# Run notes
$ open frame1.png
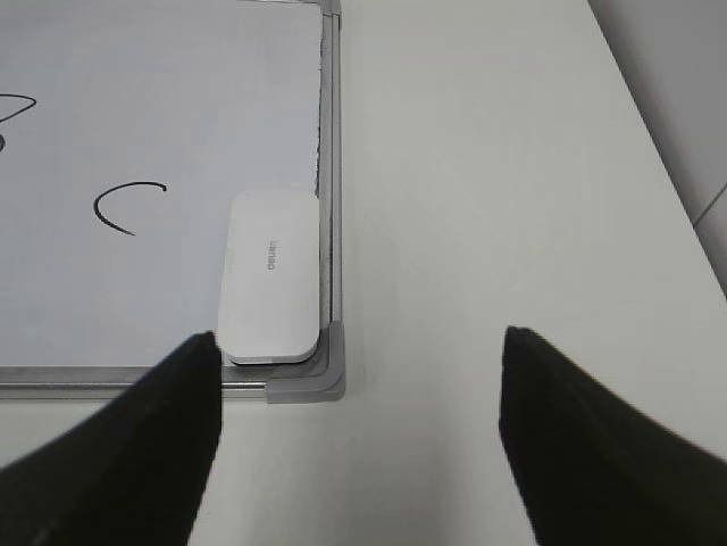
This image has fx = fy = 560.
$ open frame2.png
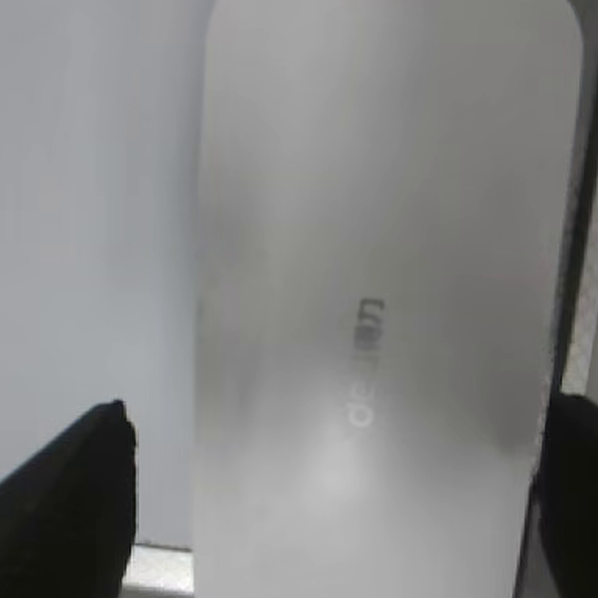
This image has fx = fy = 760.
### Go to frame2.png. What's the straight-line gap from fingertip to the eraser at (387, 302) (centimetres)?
~2.8 centimetres.

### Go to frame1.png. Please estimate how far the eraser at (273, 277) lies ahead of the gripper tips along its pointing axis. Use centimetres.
~21.5 centimetres.

